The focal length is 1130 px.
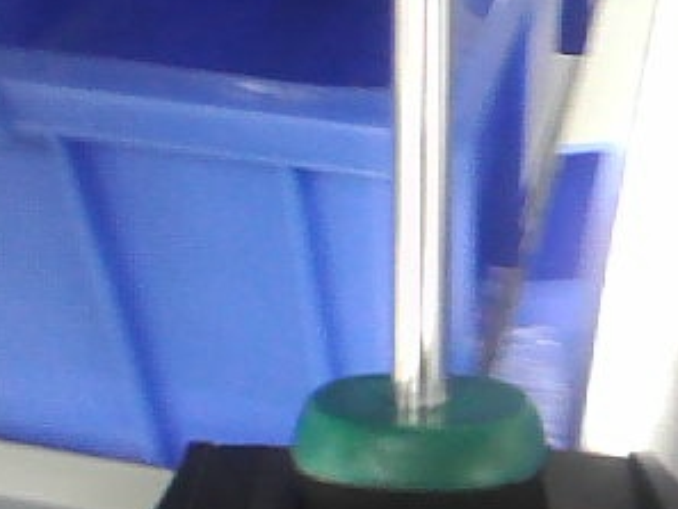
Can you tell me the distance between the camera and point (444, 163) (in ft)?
0.371

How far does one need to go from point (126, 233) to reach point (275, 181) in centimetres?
5.6

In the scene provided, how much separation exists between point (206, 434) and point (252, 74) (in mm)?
325

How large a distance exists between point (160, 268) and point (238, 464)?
0.233 m

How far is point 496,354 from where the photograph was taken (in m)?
0.443

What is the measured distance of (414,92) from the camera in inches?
4.36

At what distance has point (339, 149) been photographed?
27.8cm

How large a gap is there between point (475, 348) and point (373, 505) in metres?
0.318

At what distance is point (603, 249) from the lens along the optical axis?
0.467 m

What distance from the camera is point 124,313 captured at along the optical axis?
0.355 m

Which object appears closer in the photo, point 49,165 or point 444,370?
point 444,370

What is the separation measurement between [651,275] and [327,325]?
17.0 cm

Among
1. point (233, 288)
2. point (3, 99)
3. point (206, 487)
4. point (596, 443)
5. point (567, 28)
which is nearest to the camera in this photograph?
point (206, 487)

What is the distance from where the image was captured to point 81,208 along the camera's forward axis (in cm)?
32.8

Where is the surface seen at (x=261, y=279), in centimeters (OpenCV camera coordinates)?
(-2.2, 0.7, 33.1)

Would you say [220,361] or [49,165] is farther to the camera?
[220,361]

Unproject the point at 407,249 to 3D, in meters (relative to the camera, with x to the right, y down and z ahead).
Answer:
(0.007, 0.000, 0.112)

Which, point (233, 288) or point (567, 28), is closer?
point (233, 288)

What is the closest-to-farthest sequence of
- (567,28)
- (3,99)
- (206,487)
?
(206,487), (3,99), (567,28)

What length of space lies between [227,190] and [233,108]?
0.034 meters

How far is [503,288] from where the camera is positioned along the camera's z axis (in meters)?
0.452

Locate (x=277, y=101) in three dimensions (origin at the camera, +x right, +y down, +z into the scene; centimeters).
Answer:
(-1.5, -3.8, 28.4)

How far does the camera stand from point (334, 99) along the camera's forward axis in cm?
28.2
